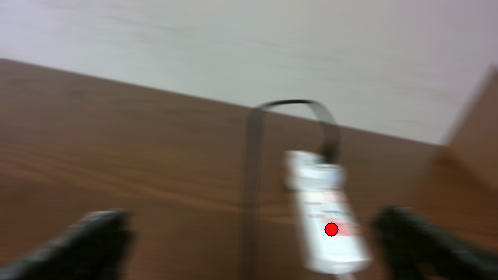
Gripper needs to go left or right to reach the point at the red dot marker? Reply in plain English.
From what I can see, right.
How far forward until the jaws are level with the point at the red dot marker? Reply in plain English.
Roughly 15.6 cm ahead of the tips.
